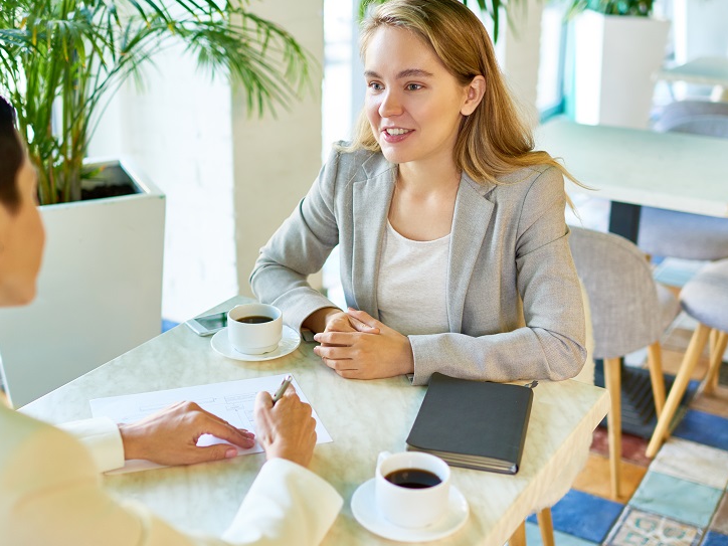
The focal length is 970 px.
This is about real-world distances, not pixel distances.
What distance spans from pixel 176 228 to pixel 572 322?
6.69 feet

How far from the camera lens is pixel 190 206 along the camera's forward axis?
331 centimetres

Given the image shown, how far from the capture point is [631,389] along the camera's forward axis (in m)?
3.04

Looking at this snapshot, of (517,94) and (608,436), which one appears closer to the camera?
(517,94)

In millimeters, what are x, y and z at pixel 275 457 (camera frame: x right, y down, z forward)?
(-110, 228, 1198)

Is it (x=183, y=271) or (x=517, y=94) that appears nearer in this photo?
(x=517, y=94)

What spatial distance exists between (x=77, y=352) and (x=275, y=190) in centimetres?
106

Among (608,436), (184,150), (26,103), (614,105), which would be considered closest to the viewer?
(26,103)

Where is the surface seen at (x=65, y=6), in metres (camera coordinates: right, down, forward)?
(-0.69, -0.62, 2.23)

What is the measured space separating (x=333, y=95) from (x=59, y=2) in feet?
11.5

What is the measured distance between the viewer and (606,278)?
2436 mm

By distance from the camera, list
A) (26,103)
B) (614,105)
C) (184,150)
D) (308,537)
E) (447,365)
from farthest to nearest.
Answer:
(614,105) → (184,150) → (26,103) → (447,365) → (308,537)

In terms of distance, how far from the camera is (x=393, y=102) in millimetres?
1699

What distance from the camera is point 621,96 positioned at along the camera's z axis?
531cm

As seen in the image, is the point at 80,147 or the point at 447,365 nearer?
the point at 447,365

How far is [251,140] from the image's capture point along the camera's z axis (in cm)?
320

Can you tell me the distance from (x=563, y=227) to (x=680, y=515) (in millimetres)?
1168

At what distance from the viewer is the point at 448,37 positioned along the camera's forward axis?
170cm

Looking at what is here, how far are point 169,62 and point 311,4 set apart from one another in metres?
0.52

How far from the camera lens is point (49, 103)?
230 centimetres

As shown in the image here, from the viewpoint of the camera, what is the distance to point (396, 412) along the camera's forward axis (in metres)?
1.44

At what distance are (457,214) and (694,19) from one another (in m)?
5.97

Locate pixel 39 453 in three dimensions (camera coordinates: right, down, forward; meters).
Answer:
(-0.27, 0.15, 0.79)
